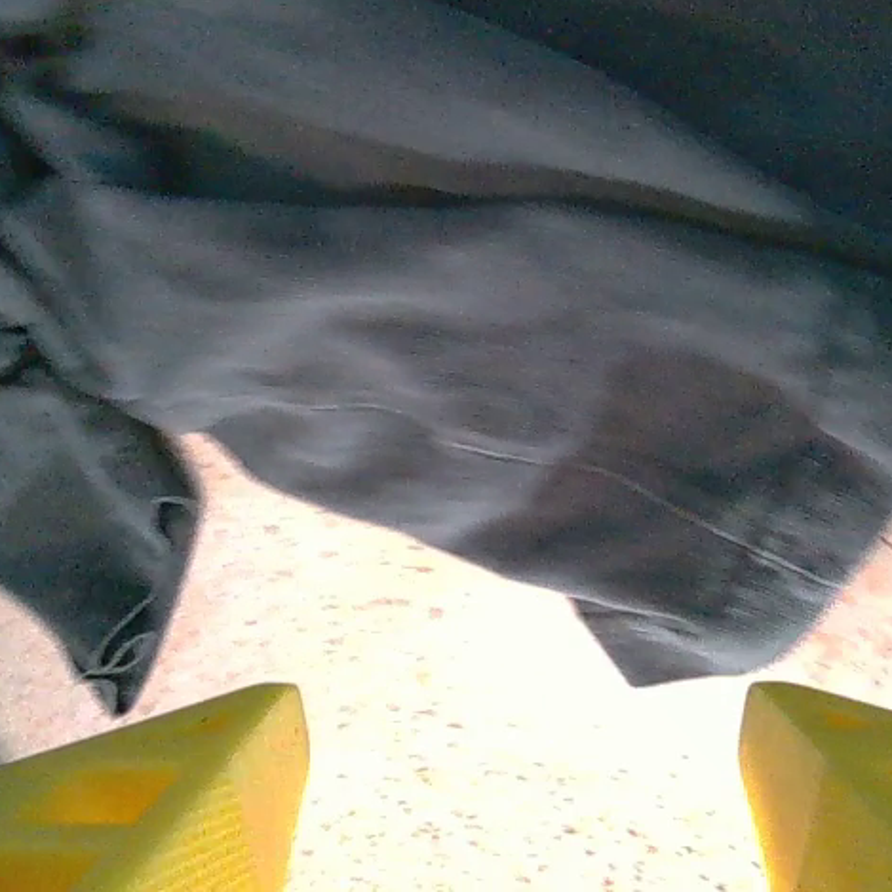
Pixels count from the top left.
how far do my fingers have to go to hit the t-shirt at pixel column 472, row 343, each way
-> left: 0.010 m; up: 0.018 m; forward: 0.092 m
